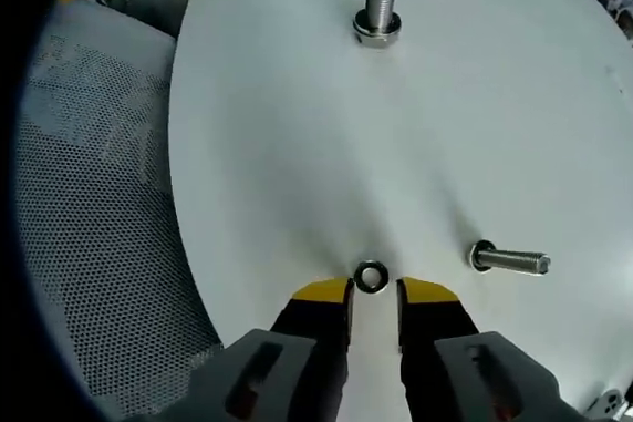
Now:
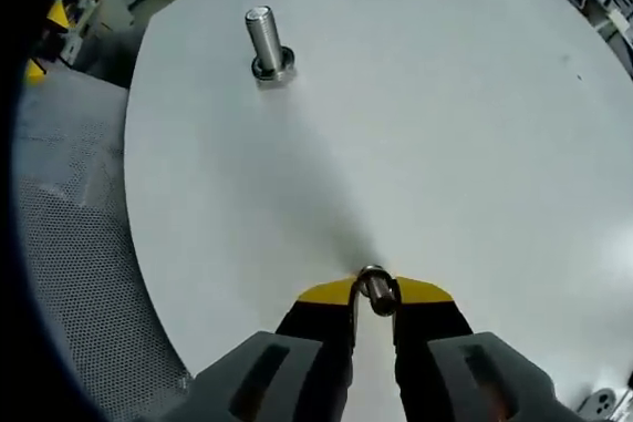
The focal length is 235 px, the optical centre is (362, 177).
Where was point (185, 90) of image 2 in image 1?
[256, 39]
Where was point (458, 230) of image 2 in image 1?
[543, 210]
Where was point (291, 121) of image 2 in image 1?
[397, 84]
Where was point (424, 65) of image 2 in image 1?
[508, 55]
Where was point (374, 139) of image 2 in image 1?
[478, 115]
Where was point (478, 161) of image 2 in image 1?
[555, 149]
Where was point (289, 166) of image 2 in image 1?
[399, 130]
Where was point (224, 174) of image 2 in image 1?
[318, 131]
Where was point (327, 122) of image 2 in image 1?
[434, 91]
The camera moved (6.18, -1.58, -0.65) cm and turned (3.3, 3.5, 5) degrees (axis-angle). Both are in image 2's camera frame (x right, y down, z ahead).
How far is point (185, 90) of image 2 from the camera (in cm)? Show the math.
Match in image 1: (256, 39)
Lens distortion: too large to triangulate
Estimated depth ≈ 16.9 cm
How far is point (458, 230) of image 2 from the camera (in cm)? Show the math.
Match in image 1: (543, 210)
Lens distortion: too large to triangulate
Estimated depth ≈ 14.8 cm
